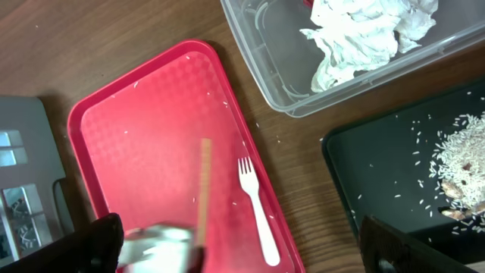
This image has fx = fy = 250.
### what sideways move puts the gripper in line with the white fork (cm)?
1.0 cm to the right

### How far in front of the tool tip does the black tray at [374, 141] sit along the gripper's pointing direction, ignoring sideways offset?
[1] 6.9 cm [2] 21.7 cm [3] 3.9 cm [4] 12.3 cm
2

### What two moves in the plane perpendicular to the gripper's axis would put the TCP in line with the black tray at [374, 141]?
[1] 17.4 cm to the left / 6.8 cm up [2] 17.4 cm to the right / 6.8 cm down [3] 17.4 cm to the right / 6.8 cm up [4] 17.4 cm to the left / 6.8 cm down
2

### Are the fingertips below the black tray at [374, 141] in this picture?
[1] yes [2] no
1

